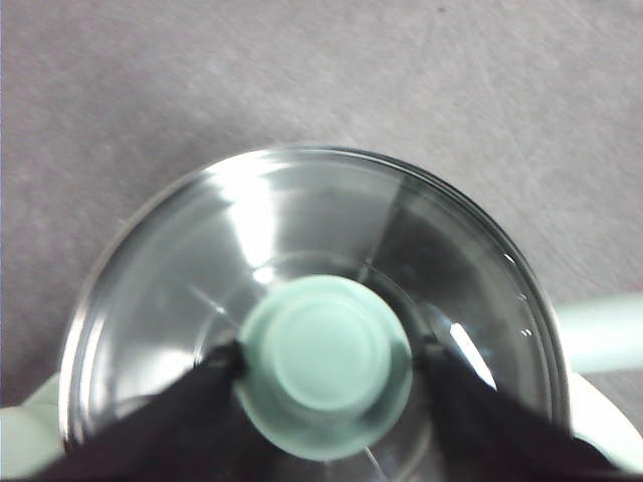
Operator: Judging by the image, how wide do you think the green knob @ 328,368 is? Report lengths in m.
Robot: About 0.046 meters across.
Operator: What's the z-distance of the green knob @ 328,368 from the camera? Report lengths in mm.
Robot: 114 millimeters, roughly.
